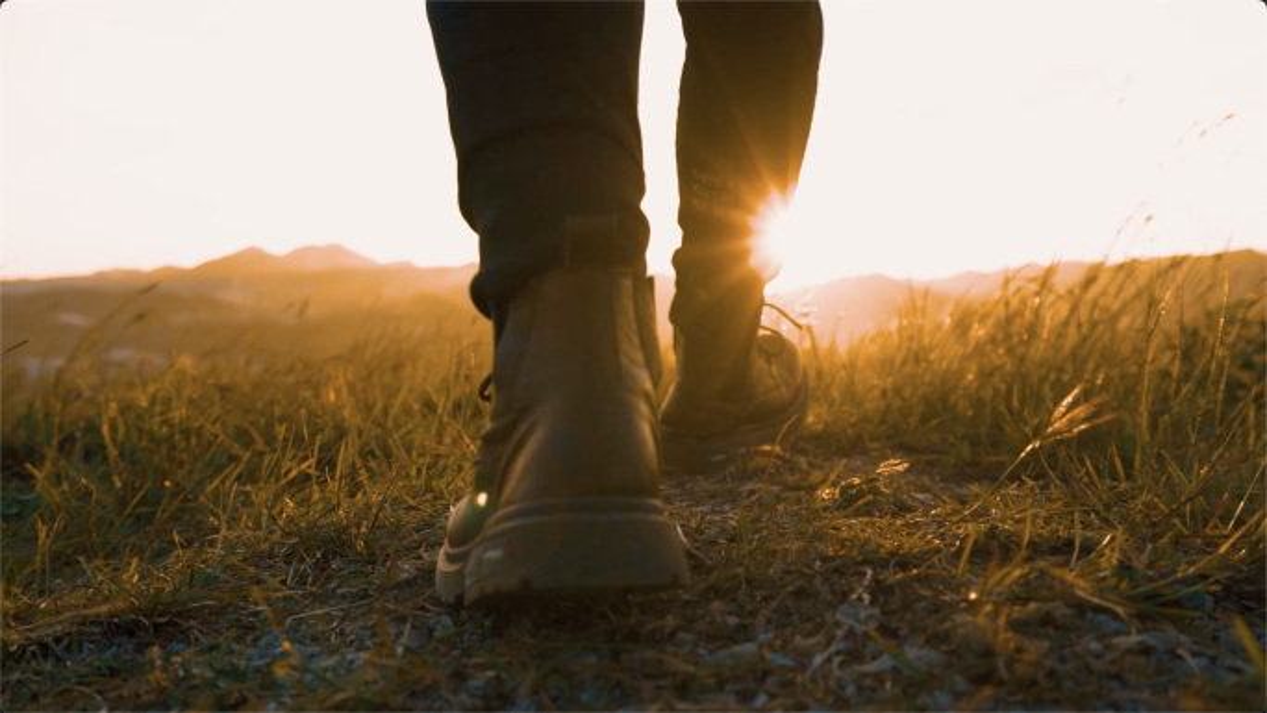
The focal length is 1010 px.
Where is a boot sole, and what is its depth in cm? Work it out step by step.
Location: (565, 554)
Edge pixels: (436, 571), (678, 541)
Apparent size = √((678 − 436)² + (571 − 541)²) = 244 px
Real size ≈ 10.6 cm
Distance = focal length × real size ÷ apparent size = 1010 × 10.6 ÷ 244 = 43.9 cm
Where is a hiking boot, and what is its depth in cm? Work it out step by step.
Location: (569, 445)
Edge pixels: (547, 600), (602, 219)
Apparent size = √((602 − 547)² + (600 − 219)²) = 385 px
Real size ≈ 17.8 cm
Distance = focal length × real size ÷ apparent size = 1010 × 17.8 ÷ 385 = 46.7 cm
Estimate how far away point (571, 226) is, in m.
0.469
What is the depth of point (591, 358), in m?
0.472
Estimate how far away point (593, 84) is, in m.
0.479
